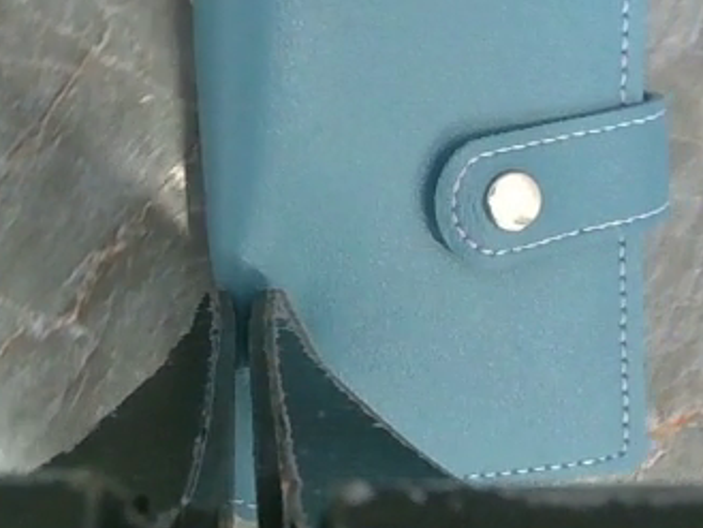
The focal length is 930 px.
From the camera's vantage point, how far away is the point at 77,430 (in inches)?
6.21

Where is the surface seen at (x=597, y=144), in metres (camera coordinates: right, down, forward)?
(0.041, -0.020, 0.160)

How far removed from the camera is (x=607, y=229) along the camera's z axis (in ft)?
0.537

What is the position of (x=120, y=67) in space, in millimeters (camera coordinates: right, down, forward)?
(-38, -33, 149)

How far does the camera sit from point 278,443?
8.7cm

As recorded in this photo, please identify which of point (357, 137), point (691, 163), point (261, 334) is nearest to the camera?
point (261, 334)

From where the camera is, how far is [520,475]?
169 millimetres

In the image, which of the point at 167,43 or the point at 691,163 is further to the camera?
the point at 691,163

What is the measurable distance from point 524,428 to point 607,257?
0.033m

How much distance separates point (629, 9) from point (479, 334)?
6.1 centimetres

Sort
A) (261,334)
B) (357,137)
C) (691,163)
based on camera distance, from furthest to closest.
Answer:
(691,163) → (357,137) → (261,334)

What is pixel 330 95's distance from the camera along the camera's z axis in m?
0.147

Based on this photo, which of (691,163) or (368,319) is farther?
(691,163)

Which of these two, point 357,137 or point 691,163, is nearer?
point 357,137

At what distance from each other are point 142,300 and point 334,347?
34mm

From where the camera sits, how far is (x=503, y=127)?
0.156 meters

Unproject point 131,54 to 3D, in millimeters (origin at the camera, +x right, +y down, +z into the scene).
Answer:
(-37, -35, 149)

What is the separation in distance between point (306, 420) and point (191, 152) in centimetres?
7.5

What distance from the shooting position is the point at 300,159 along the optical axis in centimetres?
14.8

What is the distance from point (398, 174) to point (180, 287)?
0.139ft

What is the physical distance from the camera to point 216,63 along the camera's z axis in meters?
0.143

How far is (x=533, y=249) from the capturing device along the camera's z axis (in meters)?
0.159

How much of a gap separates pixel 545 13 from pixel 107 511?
0.445 feet
